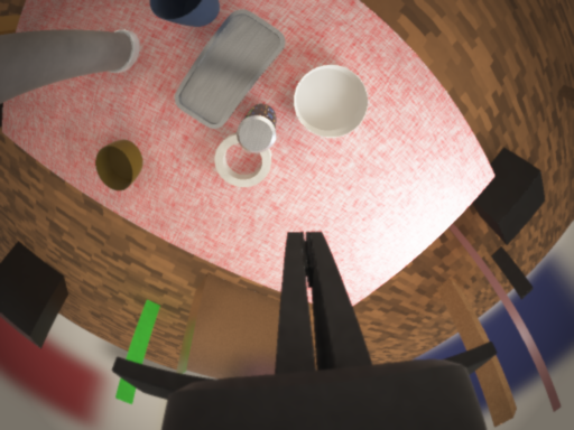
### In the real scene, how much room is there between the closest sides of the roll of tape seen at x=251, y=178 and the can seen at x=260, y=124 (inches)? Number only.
0.3

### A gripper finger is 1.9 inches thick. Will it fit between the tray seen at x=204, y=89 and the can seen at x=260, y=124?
No.

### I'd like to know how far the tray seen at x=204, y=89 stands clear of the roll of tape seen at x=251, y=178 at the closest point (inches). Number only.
0.9

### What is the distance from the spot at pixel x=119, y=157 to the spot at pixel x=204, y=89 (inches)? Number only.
10.0

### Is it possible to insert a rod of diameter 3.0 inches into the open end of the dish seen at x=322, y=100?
Yes.

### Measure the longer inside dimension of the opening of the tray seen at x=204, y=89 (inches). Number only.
7.8

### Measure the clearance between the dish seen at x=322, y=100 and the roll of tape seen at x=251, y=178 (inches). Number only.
3.1

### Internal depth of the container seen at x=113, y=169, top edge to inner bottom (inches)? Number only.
1.9

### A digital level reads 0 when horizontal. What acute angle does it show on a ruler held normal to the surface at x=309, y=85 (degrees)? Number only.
89

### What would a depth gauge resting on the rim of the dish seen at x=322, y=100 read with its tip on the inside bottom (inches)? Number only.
1.3

